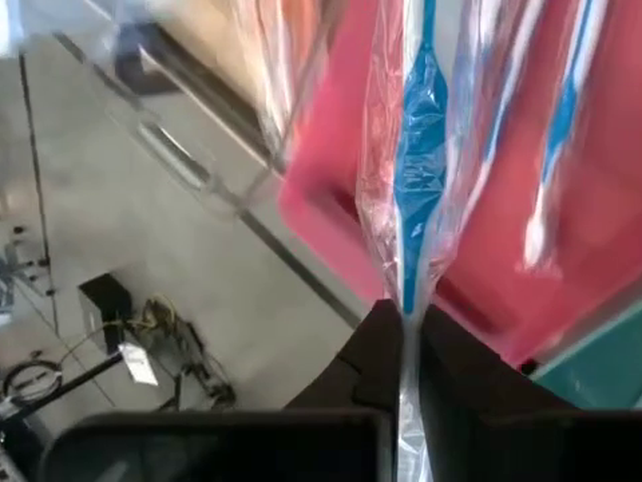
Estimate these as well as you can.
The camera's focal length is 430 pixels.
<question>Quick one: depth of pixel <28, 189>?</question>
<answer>Around 336 centimetres</answer>
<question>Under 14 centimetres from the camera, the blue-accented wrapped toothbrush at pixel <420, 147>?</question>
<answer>Yes</answer>
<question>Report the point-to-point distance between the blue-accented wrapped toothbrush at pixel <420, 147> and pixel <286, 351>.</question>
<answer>Around 212 centimetres</answer>
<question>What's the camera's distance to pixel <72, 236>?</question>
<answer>Around 324 centimetres</answer>
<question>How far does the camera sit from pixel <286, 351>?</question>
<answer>Around 213 centimetres</answer>
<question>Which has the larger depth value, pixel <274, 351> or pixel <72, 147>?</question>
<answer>Pixel <72, 147></answer>
